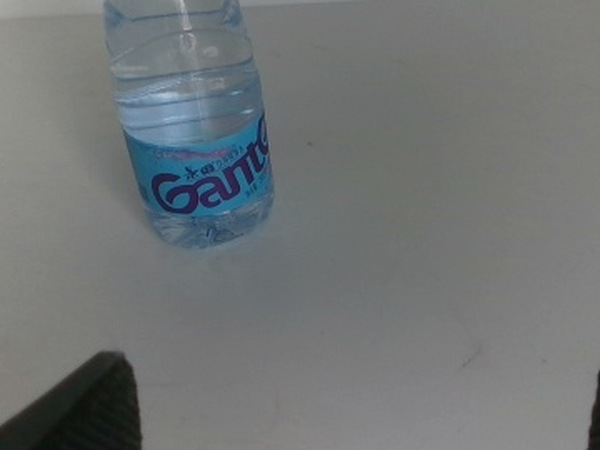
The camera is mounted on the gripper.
Operator: The spot at pixel column 249, row 402 or the spot at pixel column 384, row 174: which one is nearer the camera?
Robot: the spot at pixel column 249, row 402
Operator: Would you say the spot at pixel column 535, row 189 sits under 0.9 meters away from the camera? Reply YES or NO.
Robot: YES
Operator: How far is it from the spot at pixel column 70, row 255 over to the spot at pixel column 360, row 164?
Robot: 0.162 meters
Operator: Find the depth of the spot at pixel column 360, row 164.
Robot: 0.422 meters
Operator: Which is nearest the camera out of the spot at pixel column 384, row 162 and the spot at pixel column 514, row 439?
Robot: the spot at pixel column 514, row 439
Operator: From where this photo was taken, how far away is the spot at pixel column 70, row 255?
Robot: 0.371 meters
Operator: Distance from the spot at pixel column 384, row 174 to the spot at pixel column 384, row 162?
Robot: 0.012 meters
